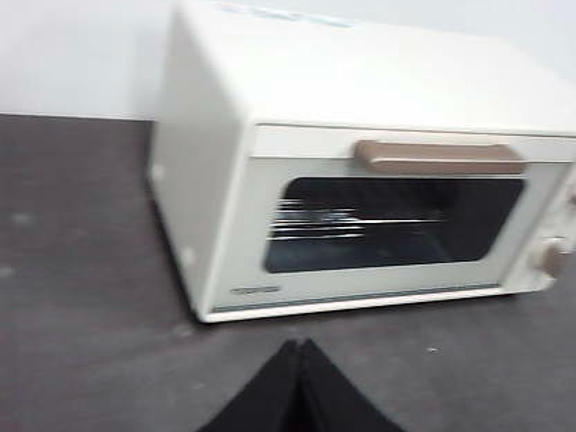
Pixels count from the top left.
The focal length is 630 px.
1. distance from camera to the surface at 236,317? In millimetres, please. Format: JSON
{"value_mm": 488}
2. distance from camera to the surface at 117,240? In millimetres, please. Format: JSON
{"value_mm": 576}
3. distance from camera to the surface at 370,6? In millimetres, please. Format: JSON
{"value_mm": 808}
